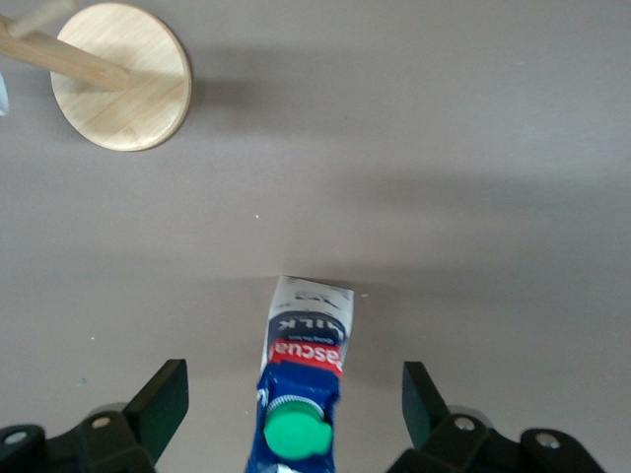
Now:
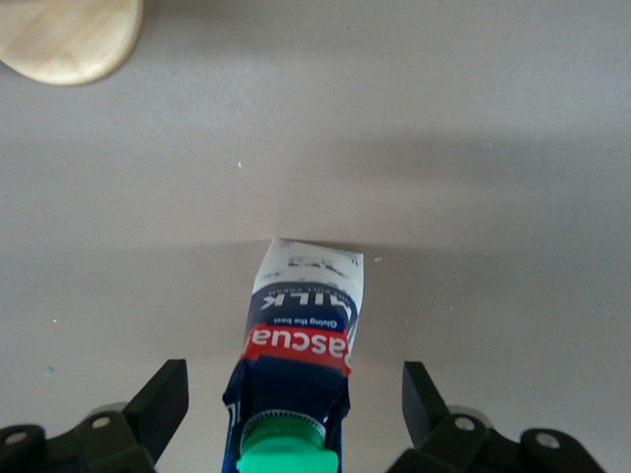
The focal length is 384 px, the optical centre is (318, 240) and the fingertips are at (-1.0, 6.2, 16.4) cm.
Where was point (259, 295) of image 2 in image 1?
[276, 319]
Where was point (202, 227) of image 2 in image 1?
[224, 264]
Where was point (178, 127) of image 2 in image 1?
[210, 186]
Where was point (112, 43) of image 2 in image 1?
[166, 123]
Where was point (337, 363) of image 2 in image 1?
[332, 367]
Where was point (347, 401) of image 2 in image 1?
[339, 394]
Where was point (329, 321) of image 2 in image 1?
[327, 339]
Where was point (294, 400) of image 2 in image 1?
[302, 390]
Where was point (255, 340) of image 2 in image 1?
[277, 349]
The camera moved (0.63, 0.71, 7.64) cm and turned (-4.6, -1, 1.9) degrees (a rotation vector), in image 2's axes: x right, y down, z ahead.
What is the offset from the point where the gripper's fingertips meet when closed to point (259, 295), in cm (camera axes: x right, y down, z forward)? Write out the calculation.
Match in image 1: (276, 319)
Lens distortion: small
Without the rotation = (276, 319) rotated by (4.6, 1, -1.9) degrees = (285, 288)
Parallax in x = 285 - 259 = 26 px
Pixels from centre = 285 - 318 = -33 px
Depth = (focal length · move right - pixels from centre · move ahead) / parallax = (384 · 0.63 - (-33) · 7.64) / 26 = (241.92 - (-252.12)) / 26 = 494.04 / 26 = 19.0 cm
Right of the camera = (x - centre x) · depth / focal length = (259 - 318) · 19.0 / 384 = -2.9 cm
Down from the camera = (y - centre y) · depth / focal length = (295 - 240) · 19.0 / 384 = 2.7 cm
From the fingertips = (right, down, depth) - fingertips = (-2.9, 2.7, 19.0) - (-1.0, 6.2, 16.4) = (-1.9, -3.5, 2.6) cm
Would the fingertips close on that exact spot? no
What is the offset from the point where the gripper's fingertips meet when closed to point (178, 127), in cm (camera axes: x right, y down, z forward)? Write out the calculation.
Match in image 1: (210, 186)
Lens distortion: small
Without the rotation = (210, 186) rotated by (4.6, 1, -1.9) degrees = (213, 158)
Parallax in x = 213 - 178 = 35 px
Pixels from centre = 213 - 318 = -105 px
Depth = (focal length · move right - pixels from centre · move ahead) / parallax = (384 · 0.63 - (-105) · 7.64) / 35 = (241.92 - (-802.2)) / 35 = 1044.12 / 35 = 29.8 cm
Right of the camera = (x - centre x) · depth / focal length = (178 - 318) · 29.8 / 384 = -10.9 cm
Down from the camera = (y - centre y) · depth / focal length = (127 - 240) · 29.8 / 384 = -8.8 cm
From the fingertips = (right, down, depth) - fingertips = (-10.9, -8.8, 29.8) - (-1.0, 6.2, 16.4) = (-9.9, -15.0, 13.4) cm
Would the fingertips close on that exact spot? no
